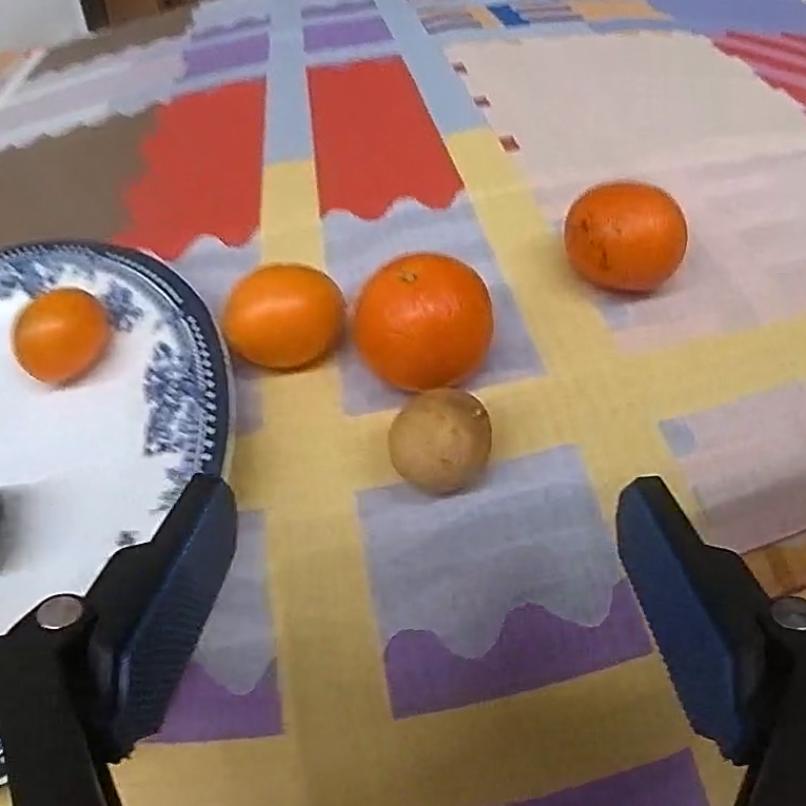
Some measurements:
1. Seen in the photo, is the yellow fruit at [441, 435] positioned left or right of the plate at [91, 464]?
Right
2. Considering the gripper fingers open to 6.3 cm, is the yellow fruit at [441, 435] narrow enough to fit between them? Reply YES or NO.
YES
